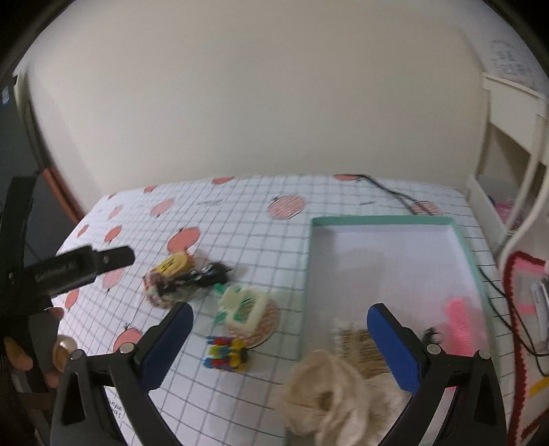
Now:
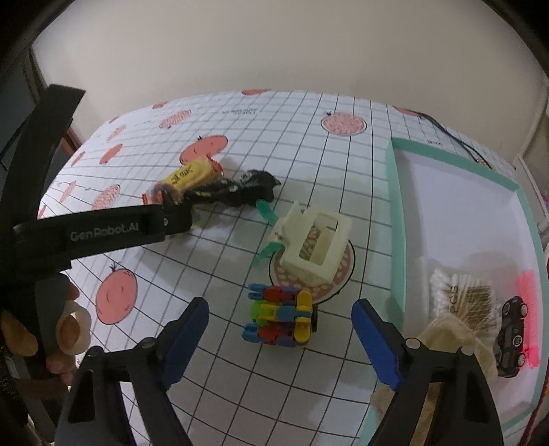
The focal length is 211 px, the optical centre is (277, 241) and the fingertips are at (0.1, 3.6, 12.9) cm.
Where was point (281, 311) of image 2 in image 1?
[221, 350]
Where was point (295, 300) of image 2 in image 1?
[230, 344]
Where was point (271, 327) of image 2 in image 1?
[217, 359]
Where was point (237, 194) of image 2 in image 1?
[202, 280]
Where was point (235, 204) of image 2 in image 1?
[203, 285]
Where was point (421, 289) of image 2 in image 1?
[321, 334]
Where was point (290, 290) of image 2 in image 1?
[227, 339]
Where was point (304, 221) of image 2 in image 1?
[236, 298]
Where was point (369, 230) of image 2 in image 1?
[290, 295]
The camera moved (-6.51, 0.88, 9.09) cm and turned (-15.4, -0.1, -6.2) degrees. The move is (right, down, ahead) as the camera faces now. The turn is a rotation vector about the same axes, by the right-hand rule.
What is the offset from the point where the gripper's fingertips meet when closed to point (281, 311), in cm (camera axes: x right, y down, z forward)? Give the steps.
In image 1: (221, 350)
Lens distortion: too large to triangulate
Depth ≈ 11.0 cm
Right of the camera ≈ 0.2 cm
Down from the camera ≈ 3.8 cm
Offset = (right, down, depth) - fingertips = (0.2, 3.8, 11.0) - (0.1, 3.6, 12.9) = (0.1, 0.2, -1.9) cm
Would the fingertips close on that exact spot? yes
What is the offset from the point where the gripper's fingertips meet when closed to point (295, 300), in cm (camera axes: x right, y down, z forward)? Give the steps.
In image 1: (230, 344)
Lens distortion: too large to triangulate
Depth ≈ 12.0 cm
Right of the camera = (x - centre x) · depth / focal length = (295 - 277) · 12.0 / 211 = 1.0 cm
Down from the camera = (y - centre y) · depth / focal length = (300 - 241) · 12.0 / 211 = 3.4 cm
Offset = (right, down, depth) - fingertips = (1.0, 3.4, 12.0) - (0.1, 3.6, 12.9) = (0.9, -0.2, -0.9) cm
Would the fingertips close on that exact spot? yes
